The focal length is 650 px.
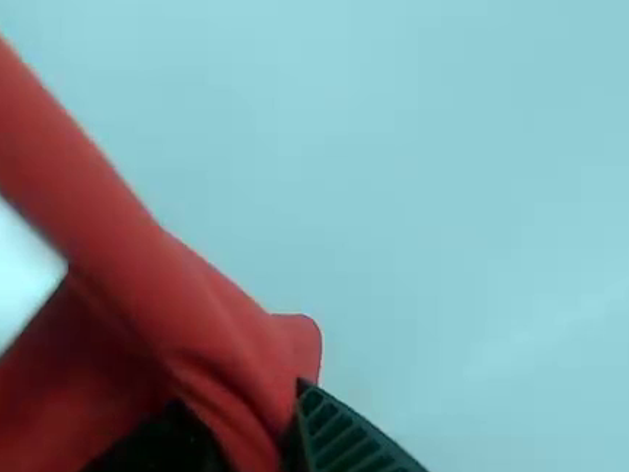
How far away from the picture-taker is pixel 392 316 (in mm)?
570

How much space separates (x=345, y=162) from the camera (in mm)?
530

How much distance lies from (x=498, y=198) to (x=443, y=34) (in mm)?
129

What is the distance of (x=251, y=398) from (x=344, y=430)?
0.018 m

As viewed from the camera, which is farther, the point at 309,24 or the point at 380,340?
the point at 380,340

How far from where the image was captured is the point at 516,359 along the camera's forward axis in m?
0.538

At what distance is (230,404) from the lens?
0.116m

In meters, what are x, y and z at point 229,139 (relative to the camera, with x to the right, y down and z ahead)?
(-0.069, -0.079, 0.540)

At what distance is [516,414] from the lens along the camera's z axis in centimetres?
52.6

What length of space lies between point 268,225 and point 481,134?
0.622ft

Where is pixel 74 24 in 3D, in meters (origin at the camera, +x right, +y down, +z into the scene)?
(-0.177, -0.156, 0.498)

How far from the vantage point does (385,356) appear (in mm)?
584

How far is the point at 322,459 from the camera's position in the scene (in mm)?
104

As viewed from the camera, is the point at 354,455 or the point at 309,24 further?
the point at 309,24

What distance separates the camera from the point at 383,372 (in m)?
0.588

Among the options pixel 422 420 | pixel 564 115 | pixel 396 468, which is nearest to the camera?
pixel 396 468

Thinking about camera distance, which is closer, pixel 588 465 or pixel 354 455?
pixel 354 455

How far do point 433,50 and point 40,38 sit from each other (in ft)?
0.959

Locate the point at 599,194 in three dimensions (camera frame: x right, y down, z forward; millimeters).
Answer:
(210, -30, 488)

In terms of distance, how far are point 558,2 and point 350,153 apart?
179 millimetres

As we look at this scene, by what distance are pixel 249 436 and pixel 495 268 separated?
1.442ft

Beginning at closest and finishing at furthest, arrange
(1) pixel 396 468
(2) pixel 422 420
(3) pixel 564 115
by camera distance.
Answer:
1. (1) pixel 396 468
2. (3) pixel 564 115
3. (2) pixel 422 420

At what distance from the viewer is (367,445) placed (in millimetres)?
107
